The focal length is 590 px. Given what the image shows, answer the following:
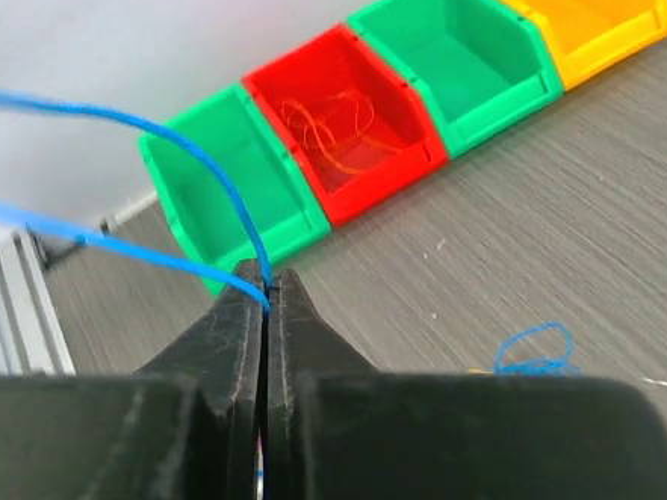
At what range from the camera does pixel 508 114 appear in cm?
53.0

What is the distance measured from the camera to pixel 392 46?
62.2cm

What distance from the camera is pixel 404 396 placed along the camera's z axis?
0.035 m

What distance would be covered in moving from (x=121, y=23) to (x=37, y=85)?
103 millimetres

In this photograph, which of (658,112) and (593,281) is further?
(658,112)

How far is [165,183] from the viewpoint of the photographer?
53.0cm

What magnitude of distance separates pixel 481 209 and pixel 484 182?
0.029 metres

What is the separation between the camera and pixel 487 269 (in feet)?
1.631

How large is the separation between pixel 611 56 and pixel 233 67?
38.1 centimetres

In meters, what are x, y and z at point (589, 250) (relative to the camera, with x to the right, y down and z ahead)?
(0.200, -0.001, 0.486)

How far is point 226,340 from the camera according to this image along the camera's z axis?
0.313 feet

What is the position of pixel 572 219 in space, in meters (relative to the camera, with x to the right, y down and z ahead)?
(0.195, -0.026, 0.503)

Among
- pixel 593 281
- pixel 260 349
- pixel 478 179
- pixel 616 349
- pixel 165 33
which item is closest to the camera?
pixel 260 349

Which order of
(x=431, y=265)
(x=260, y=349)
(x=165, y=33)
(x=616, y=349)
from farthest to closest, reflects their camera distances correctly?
(x=165, y=33) > (x=431, y=265) > (x=616, y=349) > (x=260, y=349)

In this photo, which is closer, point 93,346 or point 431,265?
point 431,265

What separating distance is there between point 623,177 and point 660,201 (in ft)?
0.112

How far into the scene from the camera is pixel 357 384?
3.5 centimetres

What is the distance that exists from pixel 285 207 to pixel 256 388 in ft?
1.637

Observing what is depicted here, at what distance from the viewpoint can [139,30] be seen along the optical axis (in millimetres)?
567

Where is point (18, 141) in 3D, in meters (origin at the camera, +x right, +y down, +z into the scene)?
(-0.323, -0.111, 0.573)

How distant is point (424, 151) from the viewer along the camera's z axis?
0.522 meters

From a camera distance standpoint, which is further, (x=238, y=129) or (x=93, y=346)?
(x=238, y=129)

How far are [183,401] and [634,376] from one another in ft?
1.491
